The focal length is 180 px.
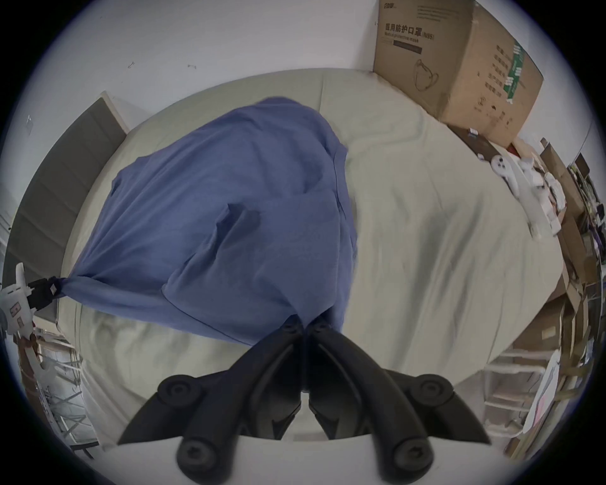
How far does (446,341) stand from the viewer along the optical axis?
5.83 inches

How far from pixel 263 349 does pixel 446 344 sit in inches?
8.58

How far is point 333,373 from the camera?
2.57 inches

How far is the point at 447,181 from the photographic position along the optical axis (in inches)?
9.81

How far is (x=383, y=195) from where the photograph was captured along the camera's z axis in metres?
0.237

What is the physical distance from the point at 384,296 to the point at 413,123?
1.434 feet

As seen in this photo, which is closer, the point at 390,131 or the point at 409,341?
the point at 409,341

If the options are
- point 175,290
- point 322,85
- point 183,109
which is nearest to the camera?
point 175,290

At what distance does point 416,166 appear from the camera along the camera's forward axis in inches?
10.39

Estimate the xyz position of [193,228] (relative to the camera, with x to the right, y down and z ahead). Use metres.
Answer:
(-0.156, -0.020, 0.225)

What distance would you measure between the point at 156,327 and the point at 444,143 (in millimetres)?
665

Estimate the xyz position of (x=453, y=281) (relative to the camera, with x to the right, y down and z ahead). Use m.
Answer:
(0.199, 0.051, 0.178)

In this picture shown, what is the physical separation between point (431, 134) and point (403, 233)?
0.334 metres

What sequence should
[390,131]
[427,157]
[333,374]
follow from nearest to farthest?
1. [333,374]
2. [427,157]
3. [390,131]

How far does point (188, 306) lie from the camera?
170 mm

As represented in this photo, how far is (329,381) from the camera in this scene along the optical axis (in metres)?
0.069

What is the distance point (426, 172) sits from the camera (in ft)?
0.845

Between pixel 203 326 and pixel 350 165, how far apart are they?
0.300 metres

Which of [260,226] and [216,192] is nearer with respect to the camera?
[260,226]

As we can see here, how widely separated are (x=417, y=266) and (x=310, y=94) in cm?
52.2

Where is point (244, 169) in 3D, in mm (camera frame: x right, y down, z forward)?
(-90, -112, 250)

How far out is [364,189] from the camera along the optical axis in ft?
0.794

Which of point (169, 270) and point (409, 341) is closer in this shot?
point (409, 341)
